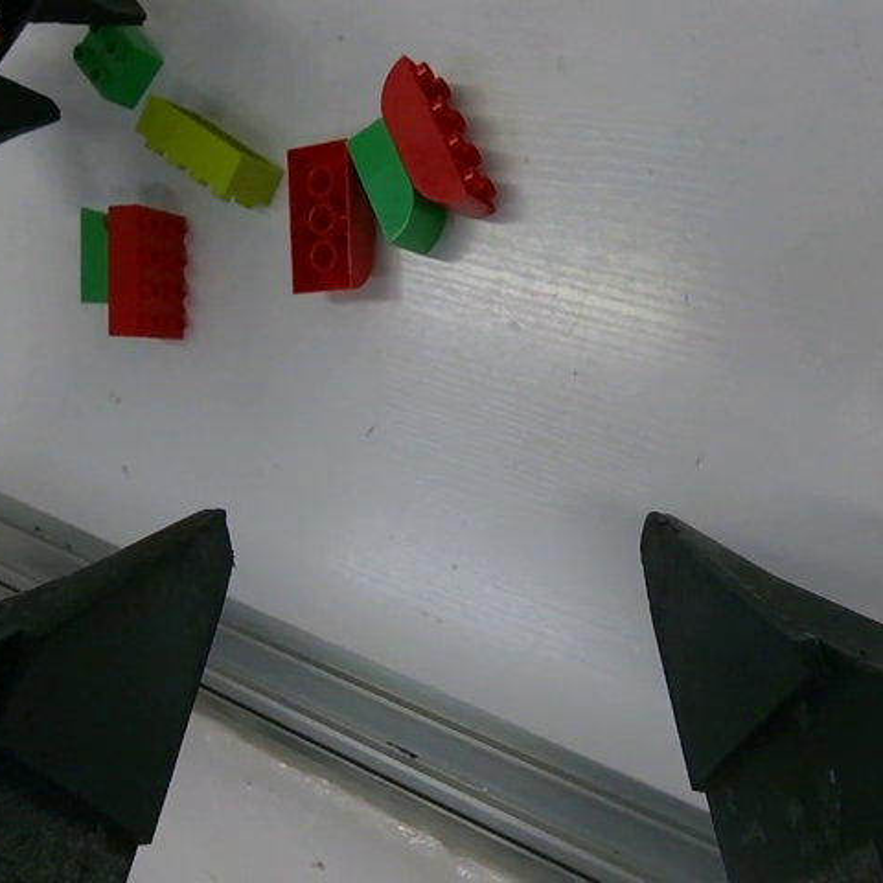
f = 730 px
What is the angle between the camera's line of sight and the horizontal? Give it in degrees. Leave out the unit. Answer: 64
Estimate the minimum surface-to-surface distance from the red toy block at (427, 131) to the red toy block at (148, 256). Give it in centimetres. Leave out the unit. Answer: 13.1
